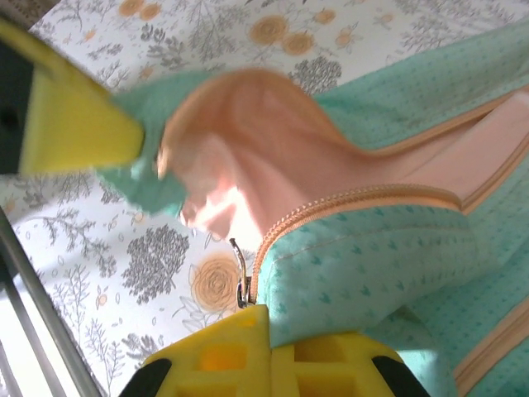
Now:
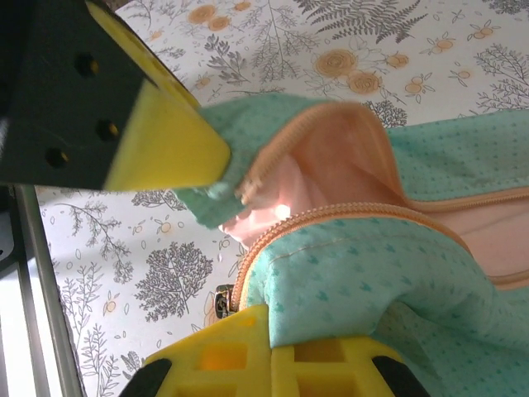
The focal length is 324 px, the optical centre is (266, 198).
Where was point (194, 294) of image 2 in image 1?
[177, 270]
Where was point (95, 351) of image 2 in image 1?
[97, 342]
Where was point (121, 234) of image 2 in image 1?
[98, 232]
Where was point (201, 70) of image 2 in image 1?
[142, 62]
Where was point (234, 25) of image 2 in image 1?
[165, 10]
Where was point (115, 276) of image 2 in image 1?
[100, 272]
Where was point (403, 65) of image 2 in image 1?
[331, 20]
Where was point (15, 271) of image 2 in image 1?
[3, 290]
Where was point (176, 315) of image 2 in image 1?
[164, 292]
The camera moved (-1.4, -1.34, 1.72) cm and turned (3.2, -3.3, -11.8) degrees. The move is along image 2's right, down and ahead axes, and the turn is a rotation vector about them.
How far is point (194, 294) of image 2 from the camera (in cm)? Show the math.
In image 1: (177, 270)
Lens distortion: small
Without the rotation = (177, 270) rotated by (-3.2, 3.3, 11.8) degrees = (181, 270)
Disparity in y = 270 - 294 = -24 px
Pixels from centre = 270 - 198 = 72 px
Depth = (focal length · move down - pixels from centre · move ahead) / disparity = (324 · (-1.34) - 72 · 1.72) / (-24) = (-434.16 - 123.84) / (-24) = -558 / (-24) = 23.2 cm
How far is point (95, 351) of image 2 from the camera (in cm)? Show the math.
In image 1: (97, 342)
Lens distortion: small
Without the rotation = (97, 342) rotated by (-3.2, 3.3, 11.8) degrees = (89, 323)
Disparity in y = 323 - 351 = -28 px
Pixels from centre = 323 - 198 = 125 px
Depth = (focal length · move down - pixels from centre · move ahead) / disparity = (324 · (-1.34) - 125 · 1.72) / (-28) = (-434.16 - 215) / (-28) = -649.16 / (-28) = 23.2 cm
